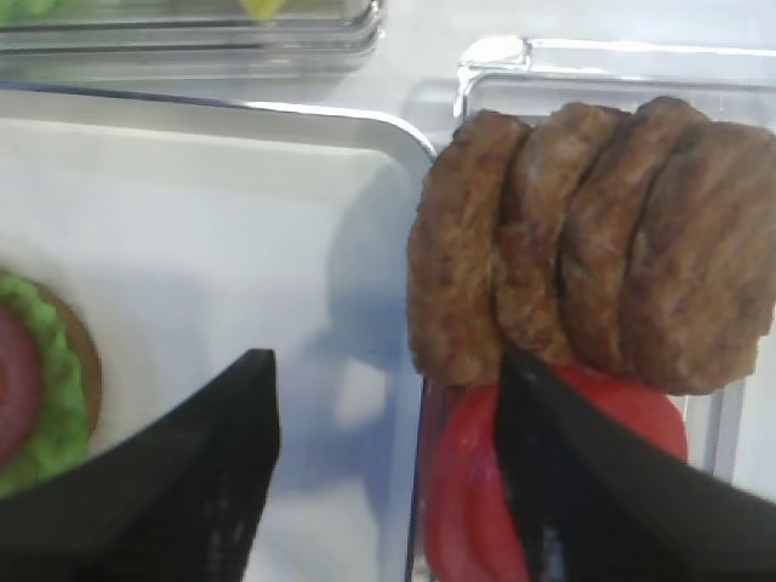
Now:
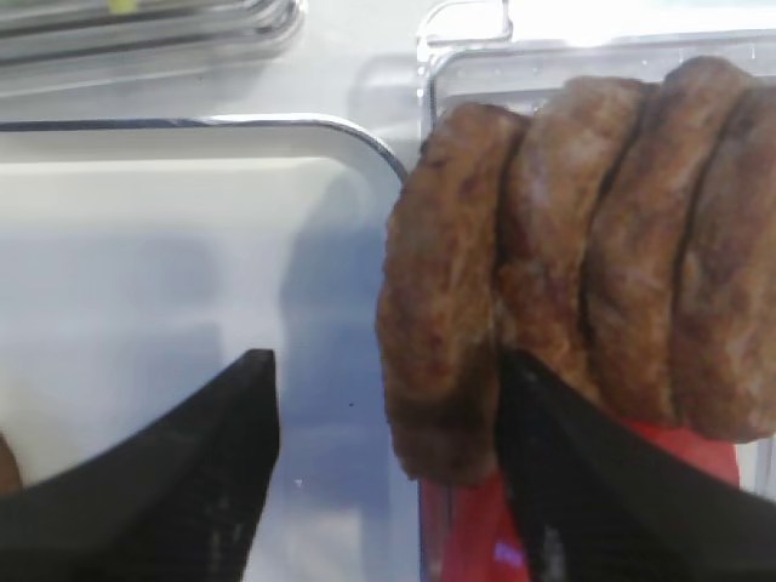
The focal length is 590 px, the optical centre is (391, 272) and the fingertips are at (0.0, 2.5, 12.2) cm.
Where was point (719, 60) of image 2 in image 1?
[678, 99]
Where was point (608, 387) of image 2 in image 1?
[572, 331]
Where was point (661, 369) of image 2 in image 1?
[612, 316]
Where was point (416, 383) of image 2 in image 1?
[430, 288]
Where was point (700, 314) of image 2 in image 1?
[643, 276]
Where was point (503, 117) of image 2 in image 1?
[515, 122]
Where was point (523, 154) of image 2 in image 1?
[526, 148]
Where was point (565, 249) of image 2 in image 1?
[548, 215]
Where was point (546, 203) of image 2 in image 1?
[537, 181]
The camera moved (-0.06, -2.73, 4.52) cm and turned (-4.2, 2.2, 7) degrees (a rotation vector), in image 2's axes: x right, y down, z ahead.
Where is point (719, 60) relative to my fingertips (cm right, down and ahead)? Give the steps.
Same point in image 1: (678, 99)
Lens distortion: small
With the camera's turn undone = (678, 99) rotated by (4.2, -2.2, -7) degrees = (632, 21)
Parallax in x = 632 − 719 = -87 px
Pixels from centre = 632 − 391 = 241 px
Depth = (focal length × move right − pixels from centre × move ahead) / parallax = (590 × (-0.06) − 241 × 4.52) / (-87) = (-35.4 − 1089.32) / (-87) = -1124.72 / (-87) = 12.9 cm
Right of the camera = (x − centre x) × depth / focal length = (719 − 391) × 12.9 / 590 = 7.2 cm
Down from the camera = (y − centre y) × depth / focal length = (60 − 272) × 12.9 / 590 = -4.6 cm
Offset = (right, down, depth) − fingertips = (7.2, -4.6, 12.9) − (0.0, 2.5, 12.2) = (7.2, -7.1, 0.7) cm
If I closed now, would that point be between the fingertips? no
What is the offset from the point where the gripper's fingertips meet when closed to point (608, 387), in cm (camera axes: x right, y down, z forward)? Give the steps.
Same point in image 1: (572, 331)
Lens distortion: small
With the camera's turn undone = (572, 331) rotated by (4.2, -2.2, -7) degrees = (550, 266)
Parallax in y = 266 − 387 = -121 px
Pixels from centre = 266 − 272 = -6 px
Depth = (focal length × move down − pixels from centre × move ahead) / parallax = (590 × (-2.73) − (-6) × 4.52) / (-121) = (-1610.7 − (-27.12)) / (-121) = -1583.58 / (-121) = 13.1 cm
Right of the camera = (x − centre x) × depth / focal length = (608 − 391) × 13.1 / 590 = 4.8 cm
Down from the camera = (y − centre y) × depth / focal length = (387 − 272) × 13.1 / 590 = 2.6 cm
Offset = (right, down, depth) − fingertips = (4.8, 2.6, 13.1) − (0.0, 2.5, 12.2) = (4.8, 0.1, 0.9) cm
If I closed now, would that point be between the fingertips? maybe
